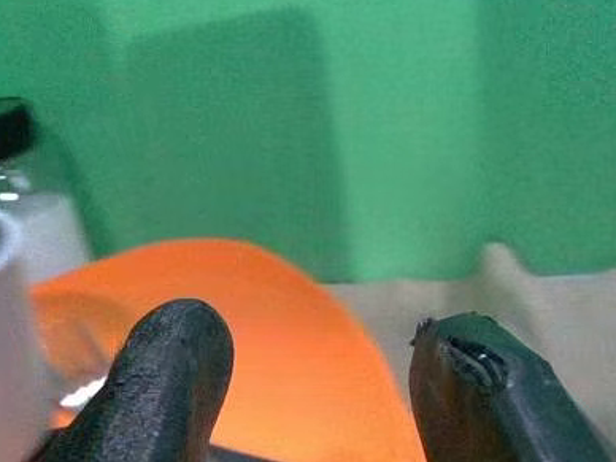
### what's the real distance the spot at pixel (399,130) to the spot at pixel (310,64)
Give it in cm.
6.3 centimeters

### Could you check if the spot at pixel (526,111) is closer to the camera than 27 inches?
yes

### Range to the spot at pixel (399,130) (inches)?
14.9 inches

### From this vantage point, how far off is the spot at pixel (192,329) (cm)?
8.7 centimeters

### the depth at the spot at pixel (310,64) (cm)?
37.2 centimeters

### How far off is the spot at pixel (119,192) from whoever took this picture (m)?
0.427 meters

